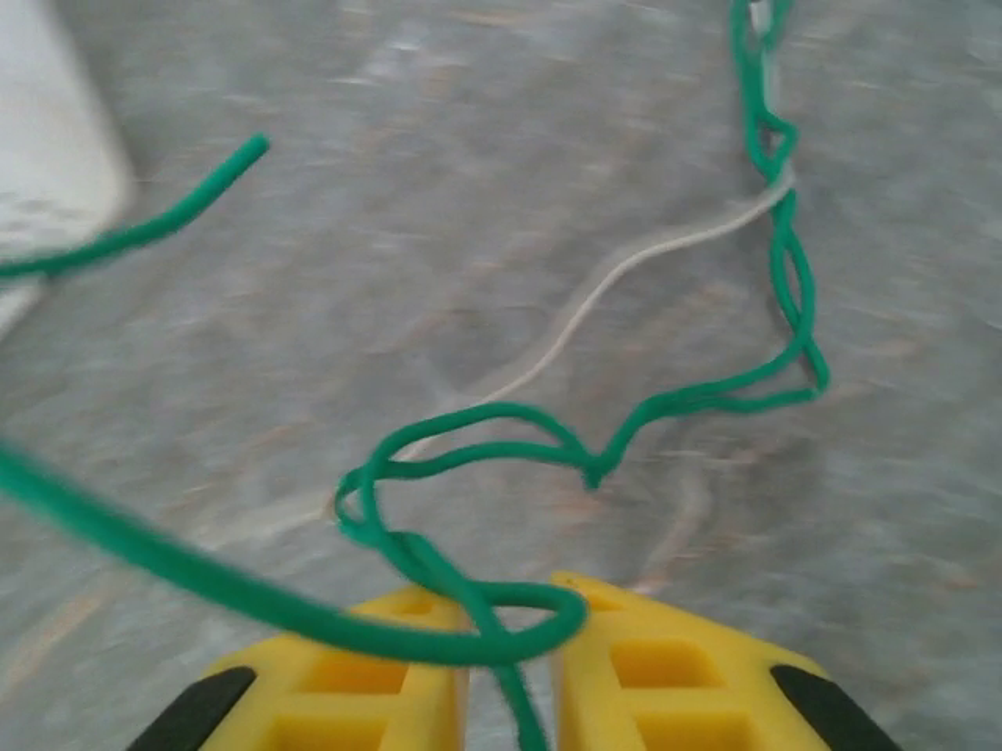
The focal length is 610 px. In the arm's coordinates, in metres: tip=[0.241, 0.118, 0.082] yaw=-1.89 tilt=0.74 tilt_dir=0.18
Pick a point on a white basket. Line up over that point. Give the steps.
White basket: pixel (68, 183)
Where the gripper would land: (619, 552)
Gap right in the image ~ -0.183 m
Gap up in the image ~ 0.122 m
Image right, in the arm's axes = (cos(yaw), sin(yaw)) = (cos(-1.89), sin(-1.89)) = (-0.314, -0.949)
Image up, in the arm's axes = (-sin(yaw), cos(yaw)) = (0.949, -0.314)
Move = gap right * image right + gap up * image up = -0.183 * (-0.314, -0.949) + 0.122 * (0.949, -0.314) = (0.173, 0.135) m
New position = tip + move = (0.241, 0.118) + (0.173, 0.135) = (0.414, 0.253) m
Length of the move = sqrt(0.173**2 + 0.135**2) = 0.219 m
Lined up already (within 0.02 m)? 0.219 >= 0.02, so no
